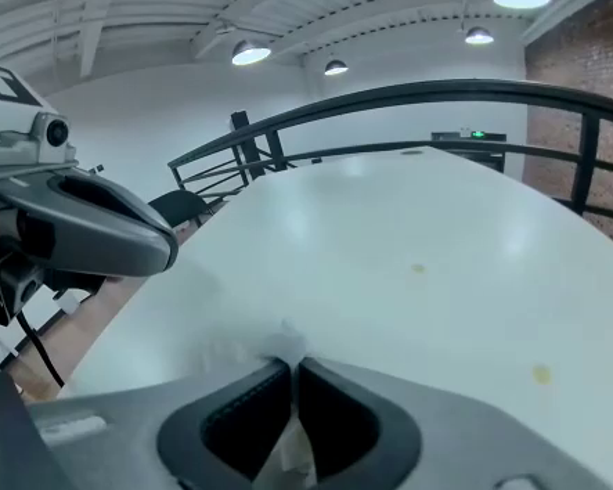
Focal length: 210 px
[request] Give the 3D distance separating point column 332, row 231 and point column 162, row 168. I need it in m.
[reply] 3.70
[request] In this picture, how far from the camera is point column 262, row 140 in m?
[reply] 4.09
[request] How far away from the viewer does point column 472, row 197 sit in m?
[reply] 0.27
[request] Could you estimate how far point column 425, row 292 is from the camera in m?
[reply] 0.15
